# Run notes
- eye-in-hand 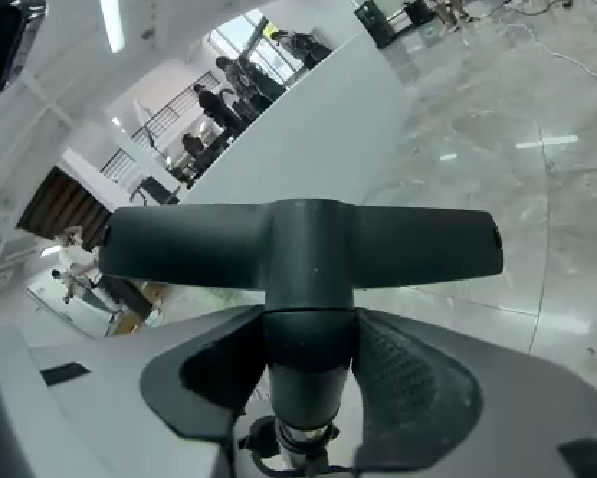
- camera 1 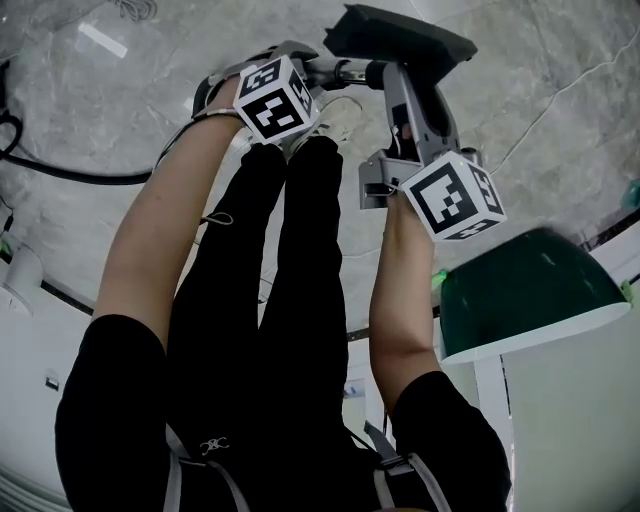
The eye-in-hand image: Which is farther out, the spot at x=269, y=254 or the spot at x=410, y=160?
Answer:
the spot at x=410, y=160
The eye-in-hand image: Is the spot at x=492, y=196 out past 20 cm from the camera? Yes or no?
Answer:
yes
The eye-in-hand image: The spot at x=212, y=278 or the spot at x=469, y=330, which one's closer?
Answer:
the spot at x=212, y=278
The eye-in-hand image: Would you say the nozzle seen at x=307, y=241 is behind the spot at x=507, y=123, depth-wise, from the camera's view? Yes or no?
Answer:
no
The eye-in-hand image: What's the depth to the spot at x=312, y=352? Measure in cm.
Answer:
around 9.5 cm
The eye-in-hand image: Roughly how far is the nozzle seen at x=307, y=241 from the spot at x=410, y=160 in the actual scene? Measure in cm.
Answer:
around 96.8 cm
